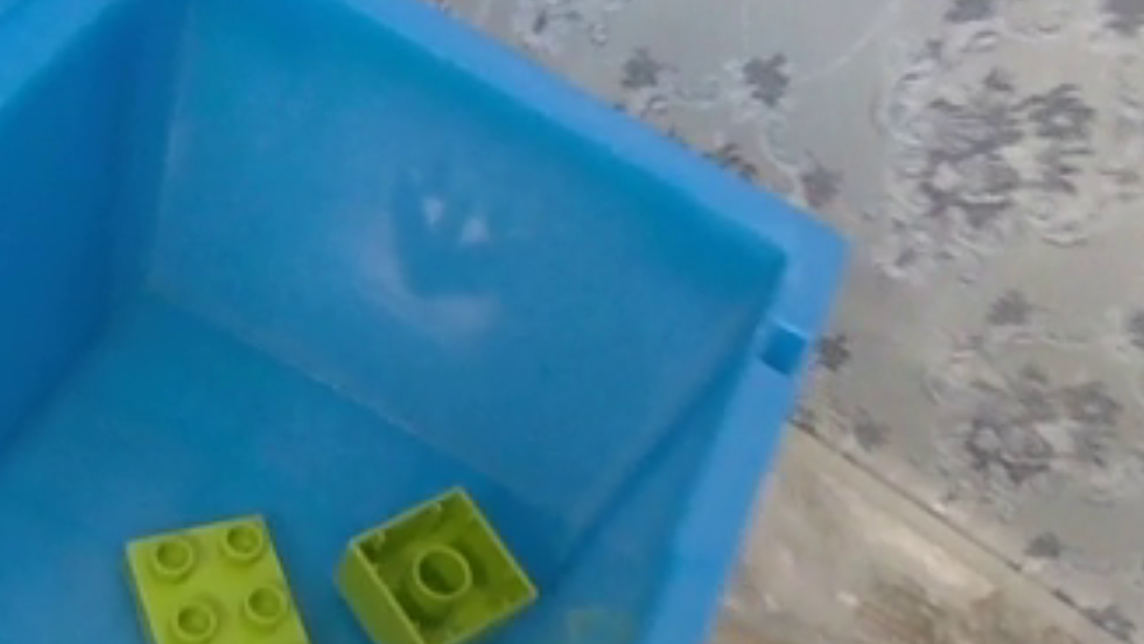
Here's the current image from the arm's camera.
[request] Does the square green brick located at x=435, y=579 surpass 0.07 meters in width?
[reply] no
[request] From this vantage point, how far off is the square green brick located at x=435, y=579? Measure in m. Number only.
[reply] 0.314
